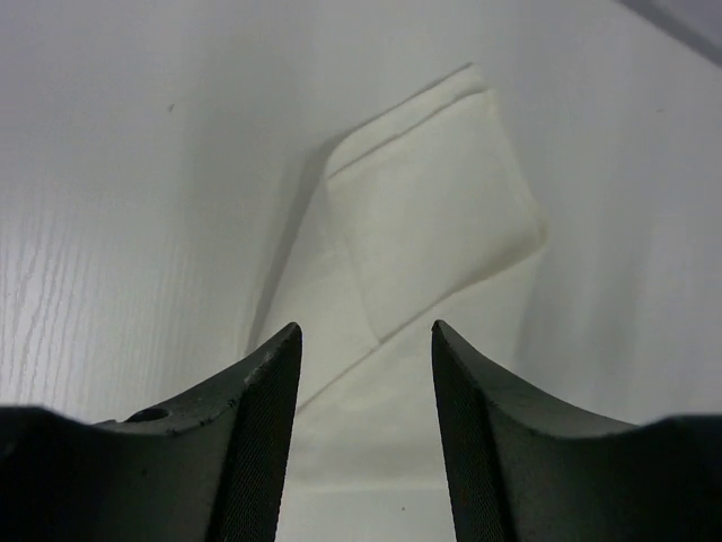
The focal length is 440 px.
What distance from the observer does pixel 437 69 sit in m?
0.340

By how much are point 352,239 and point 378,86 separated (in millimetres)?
113

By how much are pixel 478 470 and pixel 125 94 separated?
10.46 inches

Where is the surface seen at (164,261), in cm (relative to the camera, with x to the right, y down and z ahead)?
(-12.3, -0.7, 26.7)

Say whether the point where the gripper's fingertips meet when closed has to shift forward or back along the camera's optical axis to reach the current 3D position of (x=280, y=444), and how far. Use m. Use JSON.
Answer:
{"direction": "back", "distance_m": 0.034}

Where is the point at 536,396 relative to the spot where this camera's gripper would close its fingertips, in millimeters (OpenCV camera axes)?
(35, 6, -63)

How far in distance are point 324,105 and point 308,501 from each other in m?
0.292

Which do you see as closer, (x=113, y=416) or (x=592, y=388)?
(x=113, y=416)

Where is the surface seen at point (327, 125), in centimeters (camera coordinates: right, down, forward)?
(-2.7, -10.1, 30.5)

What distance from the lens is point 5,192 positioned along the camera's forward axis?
22.7 centimetres

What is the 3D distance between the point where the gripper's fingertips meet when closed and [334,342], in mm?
184

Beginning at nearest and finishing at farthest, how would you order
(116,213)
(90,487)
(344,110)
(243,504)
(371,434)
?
(90,487) → (243,504) → (116,213) → (344,110) → (371,434)

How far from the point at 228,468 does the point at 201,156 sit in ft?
0.770

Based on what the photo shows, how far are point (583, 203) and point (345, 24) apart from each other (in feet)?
0.937

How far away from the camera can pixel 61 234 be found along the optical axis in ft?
0.791

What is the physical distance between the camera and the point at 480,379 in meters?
0.094

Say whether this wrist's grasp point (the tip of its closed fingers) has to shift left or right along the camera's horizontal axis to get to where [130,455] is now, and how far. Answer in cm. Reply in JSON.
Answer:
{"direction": "left", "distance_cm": 2.4}

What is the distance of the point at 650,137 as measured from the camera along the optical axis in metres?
0.476

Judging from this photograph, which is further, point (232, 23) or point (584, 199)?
point (584, 199)

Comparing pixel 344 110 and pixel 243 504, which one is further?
pixel 344 110

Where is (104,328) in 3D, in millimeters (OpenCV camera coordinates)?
(-154, 32, 257)

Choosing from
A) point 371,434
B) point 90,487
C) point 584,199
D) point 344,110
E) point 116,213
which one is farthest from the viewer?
point 584,199

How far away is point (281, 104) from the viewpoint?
288 mm

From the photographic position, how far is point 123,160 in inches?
9.87

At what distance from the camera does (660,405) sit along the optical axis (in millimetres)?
555

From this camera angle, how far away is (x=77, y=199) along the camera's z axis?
242 millimetres

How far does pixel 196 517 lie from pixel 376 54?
0.316m
